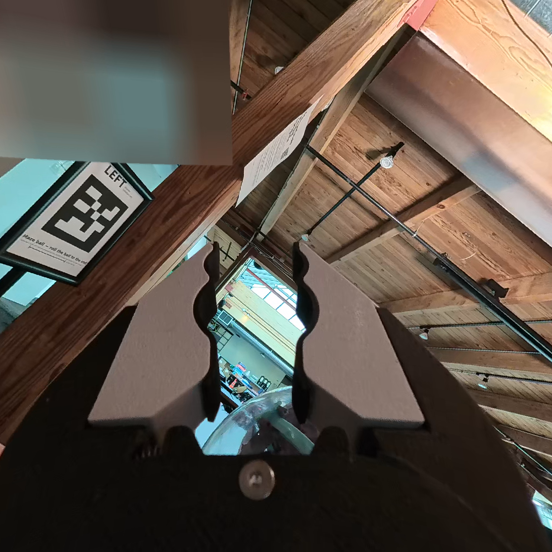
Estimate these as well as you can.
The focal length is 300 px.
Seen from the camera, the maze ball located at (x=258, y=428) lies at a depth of 22 cm.
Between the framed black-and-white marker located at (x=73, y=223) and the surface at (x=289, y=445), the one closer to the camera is the surface at (x=289, y=445).
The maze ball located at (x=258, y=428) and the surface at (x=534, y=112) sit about 213 cm from each other.
